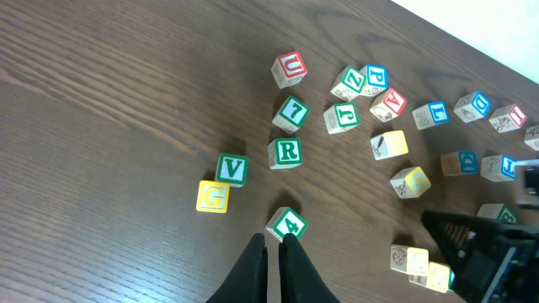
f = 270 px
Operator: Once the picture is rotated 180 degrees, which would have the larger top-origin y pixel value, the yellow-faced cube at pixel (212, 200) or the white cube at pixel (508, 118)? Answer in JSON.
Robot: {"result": "the white cube"}
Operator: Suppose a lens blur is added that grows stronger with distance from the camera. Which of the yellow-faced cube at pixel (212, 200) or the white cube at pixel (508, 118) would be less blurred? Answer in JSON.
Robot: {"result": "the yellow-faced cube"}
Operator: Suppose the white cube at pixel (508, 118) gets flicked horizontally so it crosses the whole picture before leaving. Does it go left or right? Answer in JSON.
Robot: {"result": "left"}
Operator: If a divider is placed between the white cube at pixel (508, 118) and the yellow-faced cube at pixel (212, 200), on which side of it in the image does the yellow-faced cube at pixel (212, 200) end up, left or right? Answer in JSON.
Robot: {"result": "left"}
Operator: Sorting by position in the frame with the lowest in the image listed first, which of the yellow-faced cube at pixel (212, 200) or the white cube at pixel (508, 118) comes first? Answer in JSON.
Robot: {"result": "the yellow-faced cube"}
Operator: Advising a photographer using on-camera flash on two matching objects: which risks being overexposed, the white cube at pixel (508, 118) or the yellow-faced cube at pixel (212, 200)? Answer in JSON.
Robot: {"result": "the yellow-faced cube"}
